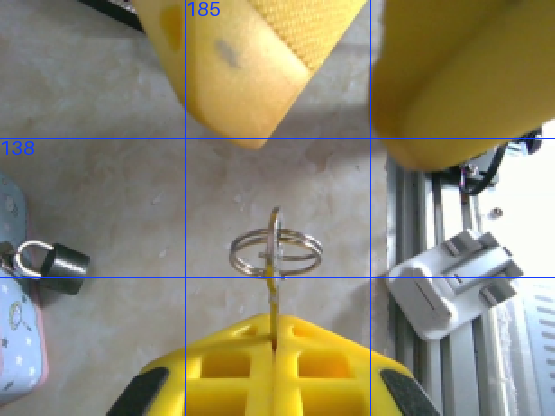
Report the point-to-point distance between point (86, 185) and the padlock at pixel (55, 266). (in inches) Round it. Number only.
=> 3
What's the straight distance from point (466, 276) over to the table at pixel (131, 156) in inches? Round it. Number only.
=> 13
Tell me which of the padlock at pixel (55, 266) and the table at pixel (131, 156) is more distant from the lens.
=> table
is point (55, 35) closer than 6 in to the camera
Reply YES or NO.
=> NO
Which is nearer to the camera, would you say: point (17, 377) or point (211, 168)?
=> point (17, 377)
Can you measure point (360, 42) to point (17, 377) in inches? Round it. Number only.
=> 19
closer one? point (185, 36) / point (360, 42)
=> point (185, 36)
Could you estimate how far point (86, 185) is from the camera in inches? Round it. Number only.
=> 12
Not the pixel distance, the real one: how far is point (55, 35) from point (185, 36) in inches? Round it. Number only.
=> 18
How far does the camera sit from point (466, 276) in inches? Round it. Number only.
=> 11
